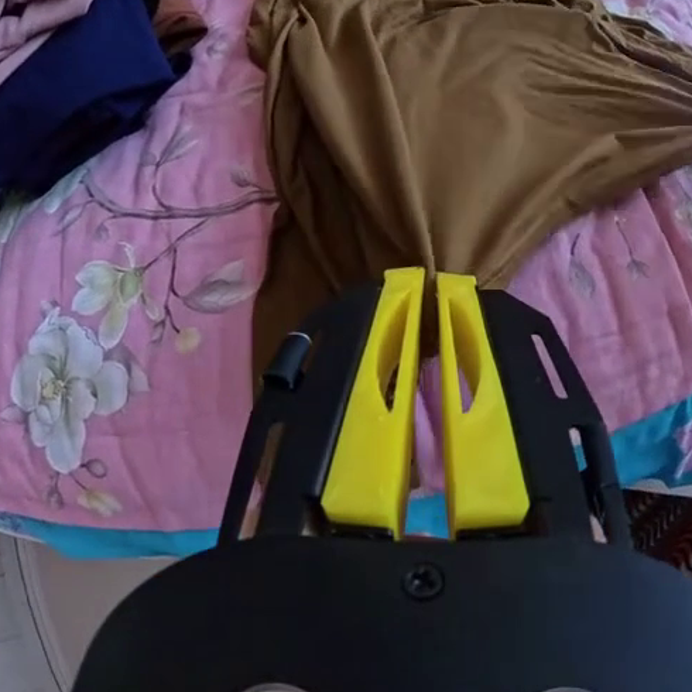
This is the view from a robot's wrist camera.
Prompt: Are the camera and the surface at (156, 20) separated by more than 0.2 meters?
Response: yes

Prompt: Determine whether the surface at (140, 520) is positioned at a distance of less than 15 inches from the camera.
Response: yes

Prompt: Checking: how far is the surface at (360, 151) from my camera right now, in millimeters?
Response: around 269 millimeters

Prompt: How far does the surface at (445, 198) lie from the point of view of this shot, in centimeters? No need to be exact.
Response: around 27 centimeters

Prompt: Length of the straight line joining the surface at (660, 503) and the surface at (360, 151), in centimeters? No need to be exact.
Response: around 57 centimeters

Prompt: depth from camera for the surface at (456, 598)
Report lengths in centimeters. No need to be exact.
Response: around 5 centimeters

